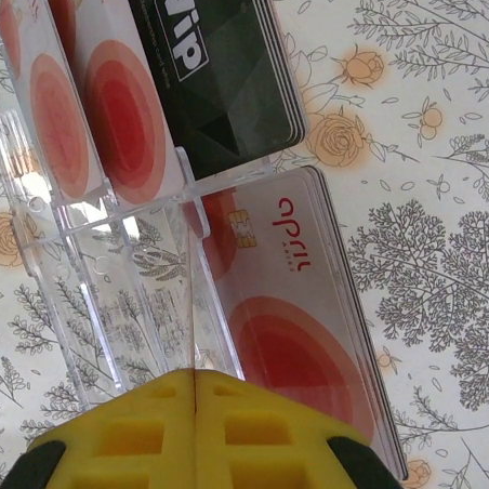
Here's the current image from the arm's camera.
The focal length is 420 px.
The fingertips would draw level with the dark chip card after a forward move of 5.7 centimeters.
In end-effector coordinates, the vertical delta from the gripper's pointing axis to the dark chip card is 7.1 centimeters up.
